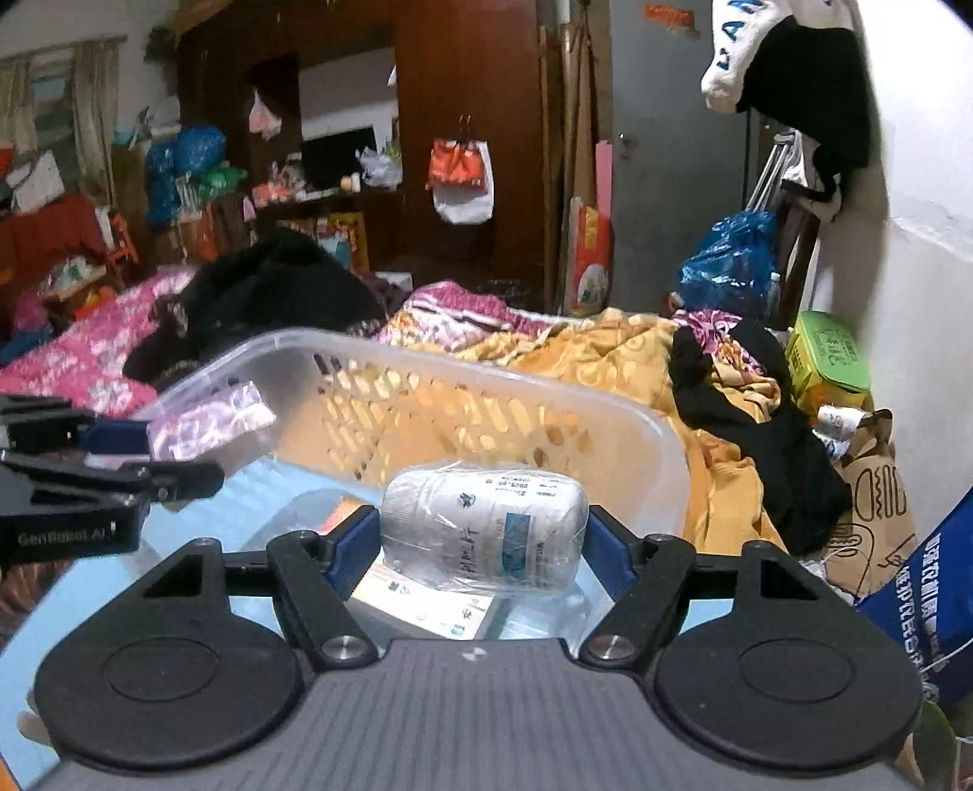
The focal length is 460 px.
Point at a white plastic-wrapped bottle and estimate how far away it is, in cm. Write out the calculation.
Pixel: (487, 532)
Opposite edges: (380, 519), (584, 538)
Size in pixels = √((584 - 380)² + (538 - 519)²) = 205 px
Real size ≈ 6.1 cm
Distance from the camera = focal length × real size / size in pixels = 460 × 6.1 / 205 = 13.7 cm
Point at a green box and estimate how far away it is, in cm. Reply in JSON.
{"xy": [826, 359], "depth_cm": 79.1}
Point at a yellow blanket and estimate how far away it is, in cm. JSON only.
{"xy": [608, 365], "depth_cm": 99.1}
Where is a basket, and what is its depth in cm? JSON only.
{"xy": [661, 451], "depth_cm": 19.1}
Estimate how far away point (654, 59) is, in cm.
171.1
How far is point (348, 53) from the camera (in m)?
2.19
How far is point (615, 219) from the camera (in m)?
2.27
